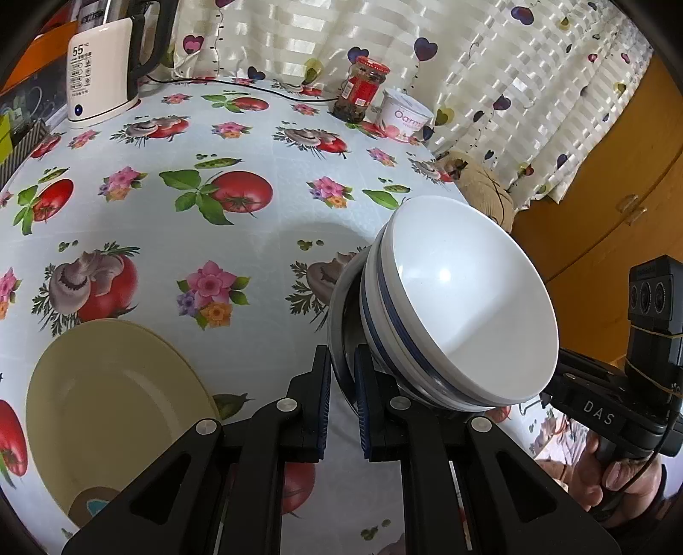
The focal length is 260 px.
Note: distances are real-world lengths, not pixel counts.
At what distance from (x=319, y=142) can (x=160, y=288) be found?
30.7 centimetres

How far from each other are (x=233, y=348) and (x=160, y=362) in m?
0.058

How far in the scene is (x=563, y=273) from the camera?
0.720 metres

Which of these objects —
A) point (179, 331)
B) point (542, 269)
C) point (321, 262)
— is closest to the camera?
point (179, 331)

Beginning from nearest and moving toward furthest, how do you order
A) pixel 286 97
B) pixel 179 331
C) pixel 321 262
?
pixel 179 331, pixel 321 262, pixel 286 97

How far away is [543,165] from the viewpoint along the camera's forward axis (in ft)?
2.100

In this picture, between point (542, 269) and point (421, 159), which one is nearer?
point (421, 159)

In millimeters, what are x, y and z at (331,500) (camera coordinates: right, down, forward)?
(-6, 151, 139)

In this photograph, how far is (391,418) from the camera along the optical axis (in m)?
0.073

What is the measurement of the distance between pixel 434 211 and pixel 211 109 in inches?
15.66

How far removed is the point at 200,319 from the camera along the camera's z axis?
0.564ft

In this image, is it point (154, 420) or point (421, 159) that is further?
point (421, 159)

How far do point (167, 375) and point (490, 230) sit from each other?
0.211 m

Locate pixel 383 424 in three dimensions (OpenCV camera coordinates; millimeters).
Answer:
(13, 42, 72)

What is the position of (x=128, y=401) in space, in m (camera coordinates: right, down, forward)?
(-0.126, 0.068, 0.107)

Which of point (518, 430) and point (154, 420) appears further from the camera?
point (518, 430)

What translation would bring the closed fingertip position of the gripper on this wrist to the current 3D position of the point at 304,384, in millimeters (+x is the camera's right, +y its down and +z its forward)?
(-12, 0, -42)

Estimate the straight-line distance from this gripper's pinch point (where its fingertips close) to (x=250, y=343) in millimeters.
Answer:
80

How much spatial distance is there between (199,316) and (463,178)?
705 mm

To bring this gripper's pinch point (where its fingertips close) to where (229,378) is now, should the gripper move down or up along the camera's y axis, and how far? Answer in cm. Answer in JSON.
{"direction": "down", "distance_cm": 2.7}

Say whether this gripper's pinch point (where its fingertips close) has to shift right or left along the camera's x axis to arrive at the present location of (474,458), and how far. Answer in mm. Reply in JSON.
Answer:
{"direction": "right", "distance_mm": 36}

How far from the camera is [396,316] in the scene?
8.9 cm

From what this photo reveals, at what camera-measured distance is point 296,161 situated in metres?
0.306

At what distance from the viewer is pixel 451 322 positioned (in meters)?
0.148

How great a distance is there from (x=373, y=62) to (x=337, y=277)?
40.3 centimetres

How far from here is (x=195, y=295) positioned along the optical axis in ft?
0.586

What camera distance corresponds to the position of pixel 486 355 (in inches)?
4.95
